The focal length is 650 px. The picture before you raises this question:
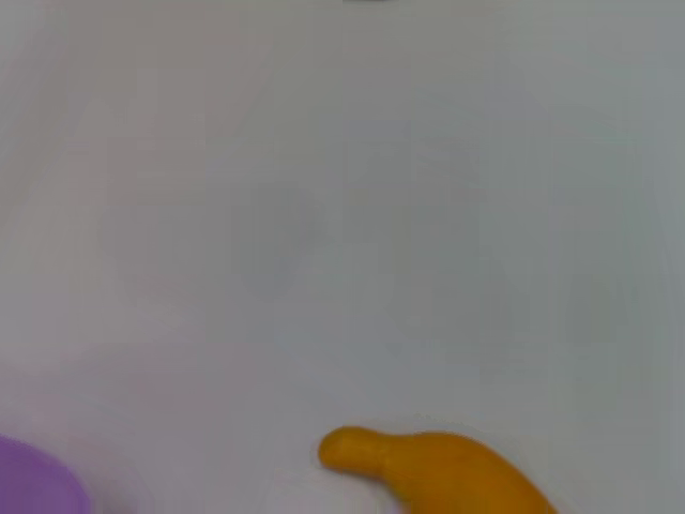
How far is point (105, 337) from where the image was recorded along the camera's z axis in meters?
0.288

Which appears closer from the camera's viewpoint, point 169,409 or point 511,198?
point 169,409

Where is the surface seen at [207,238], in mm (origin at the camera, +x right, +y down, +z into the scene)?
(-70, -10, 318)

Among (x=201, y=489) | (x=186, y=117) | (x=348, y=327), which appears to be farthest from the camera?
(x=186, y=117)

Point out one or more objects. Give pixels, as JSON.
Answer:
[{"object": "banana", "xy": [439, 470]}, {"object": "plate", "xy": [33, 488]}]

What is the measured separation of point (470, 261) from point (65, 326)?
18.6 cm

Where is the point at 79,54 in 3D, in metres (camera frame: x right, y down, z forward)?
(-0.168, -0.128, 0.408)

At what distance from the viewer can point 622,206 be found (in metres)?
0.323

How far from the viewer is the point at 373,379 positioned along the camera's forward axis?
10.68 inches

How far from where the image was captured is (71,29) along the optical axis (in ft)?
1.389

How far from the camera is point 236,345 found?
0.283 meters

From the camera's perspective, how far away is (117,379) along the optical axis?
0.276 meters

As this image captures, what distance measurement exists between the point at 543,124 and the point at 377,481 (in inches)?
8.56

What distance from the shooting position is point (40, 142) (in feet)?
1.183

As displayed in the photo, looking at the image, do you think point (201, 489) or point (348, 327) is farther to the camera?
point (348, 327)

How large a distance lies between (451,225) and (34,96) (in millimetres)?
256

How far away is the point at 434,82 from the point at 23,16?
0.908 feet

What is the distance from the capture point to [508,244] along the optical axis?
310 mm
